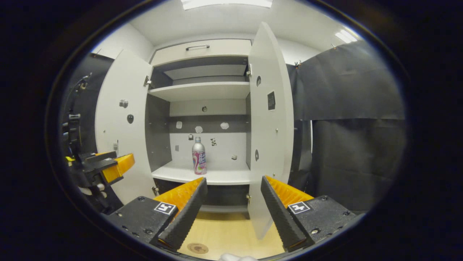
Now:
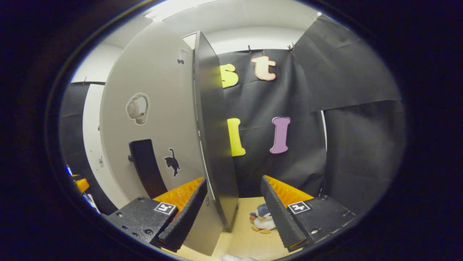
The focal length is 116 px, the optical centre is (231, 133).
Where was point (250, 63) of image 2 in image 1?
hidden
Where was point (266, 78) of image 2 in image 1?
hidden
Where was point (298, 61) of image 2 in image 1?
[300, 77]
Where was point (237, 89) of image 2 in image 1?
hidden
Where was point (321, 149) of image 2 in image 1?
[307, 151]
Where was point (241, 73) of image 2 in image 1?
hidden
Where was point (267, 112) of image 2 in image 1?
hidden
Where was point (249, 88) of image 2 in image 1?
hidden
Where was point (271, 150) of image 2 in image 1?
hidden
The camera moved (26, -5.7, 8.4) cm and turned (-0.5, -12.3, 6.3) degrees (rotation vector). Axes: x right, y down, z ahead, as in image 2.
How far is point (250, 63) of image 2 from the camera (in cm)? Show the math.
Same point in image 1: hidden, so can't triangulate
Estimated depth ≈ 77.9 cm
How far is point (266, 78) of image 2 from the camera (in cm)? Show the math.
Same point in image 1: hidden, so can't triangulate
Estimated depth ≈ 76.1 cm
